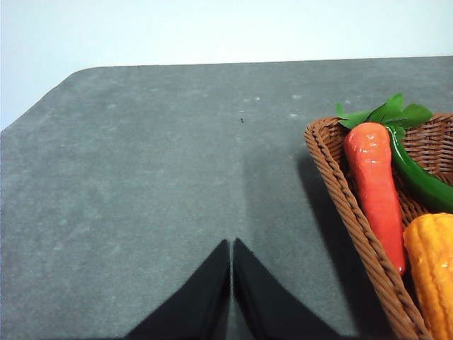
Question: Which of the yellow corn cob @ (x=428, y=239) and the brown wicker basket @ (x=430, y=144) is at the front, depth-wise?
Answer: the yellow corn cob

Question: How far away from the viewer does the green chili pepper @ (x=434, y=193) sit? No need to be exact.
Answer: ~11 in

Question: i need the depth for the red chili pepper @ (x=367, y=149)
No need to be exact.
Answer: ~11 in

